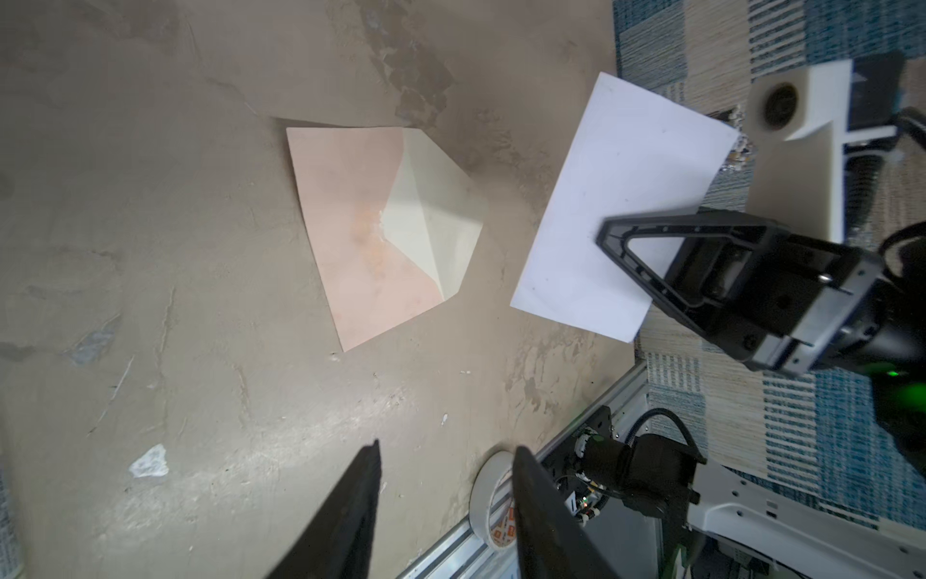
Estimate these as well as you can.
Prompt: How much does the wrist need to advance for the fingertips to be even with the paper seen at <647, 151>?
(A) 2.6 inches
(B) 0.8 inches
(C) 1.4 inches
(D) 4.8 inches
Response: D

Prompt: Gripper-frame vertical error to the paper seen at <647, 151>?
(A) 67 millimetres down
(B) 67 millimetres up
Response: B

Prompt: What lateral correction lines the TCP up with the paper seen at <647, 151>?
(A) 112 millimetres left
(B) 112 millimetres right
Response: B

